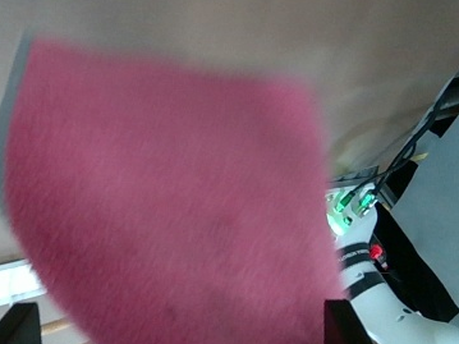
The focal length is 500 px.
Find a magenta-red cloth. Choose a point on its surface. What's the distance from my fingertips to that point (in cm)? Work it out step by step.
Where the fingertips would meet: pixel (184, 307), depth ≈ 16.4 cm
Magenta-red cloth: pixel (164, 186), depth ≈ 17.8 cm
Forward = object depth − fingertip depth = 17.8 − 16.4 = 1.4 cm
Right of the fingertips ≈ -0.8 cm
Down from the fingertips ≈ -3.9 cm
Total distance = √(forward² + right² + down²) = √(1.4² + (-0.8)² + (-3.9)²) = 4.2 cm
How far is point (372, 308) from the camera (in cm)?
82.3
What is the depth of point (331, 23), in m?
0.607
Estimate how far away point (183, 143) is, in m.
0.187
